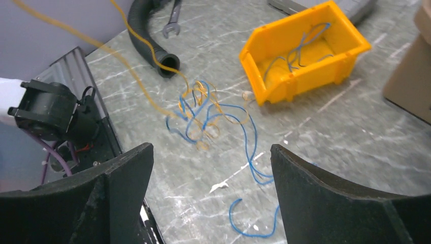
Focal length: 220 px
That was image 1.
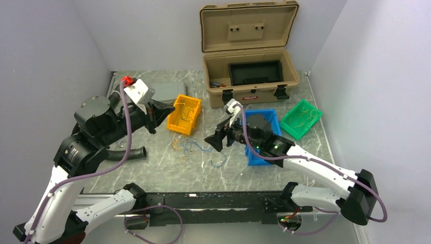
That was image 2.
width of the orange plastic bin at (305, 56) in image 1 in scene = 13.2 centimetres
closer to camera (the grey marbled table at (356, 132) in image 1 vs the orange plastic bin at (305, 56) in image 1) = the grey marbled table
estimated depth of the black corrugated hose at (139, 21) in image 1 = 54.5 centimetres
